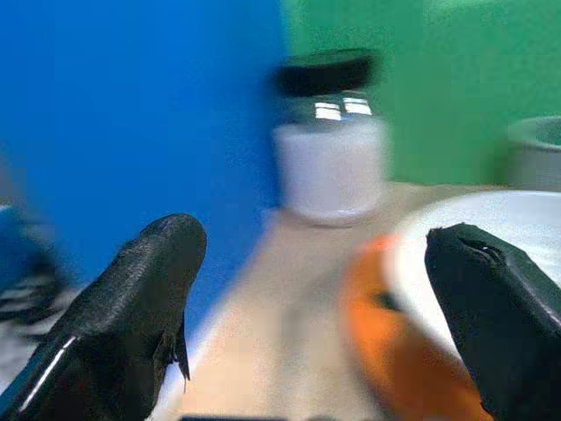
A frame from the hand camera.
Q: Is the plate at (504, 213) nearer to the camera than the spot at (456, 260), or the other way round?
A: The spot at (456, 260) is the nearer one.
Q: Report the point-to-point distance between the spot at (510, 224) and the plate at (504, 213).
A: I'd say 0.7 centimetres.
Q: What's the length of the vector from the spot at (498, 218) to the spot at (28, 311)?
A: Around 38.0 centimetres, point to point.
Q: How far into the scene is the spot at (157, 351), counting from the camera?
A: It's roughly 7.2 centimetres from the lens.
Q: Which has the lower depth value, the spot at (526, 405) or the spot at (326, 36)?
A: The closer one is the spot at (526, 405).
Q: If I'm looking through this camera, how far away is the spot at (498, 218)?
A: About 22.8 centimetres.
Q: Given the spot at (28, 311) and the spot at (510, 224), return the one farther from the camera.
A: Looks like the spot at (28, 311).
